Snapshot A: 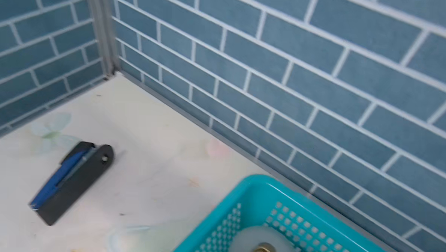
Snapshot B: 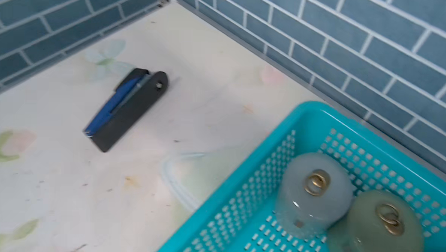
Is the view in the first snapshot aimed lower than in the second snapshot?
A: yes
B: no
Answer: B
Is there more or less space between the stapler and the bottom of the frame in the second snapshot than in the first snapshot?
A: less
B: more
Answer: B
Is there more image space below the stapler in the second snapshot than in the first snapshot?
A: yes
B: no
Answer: A
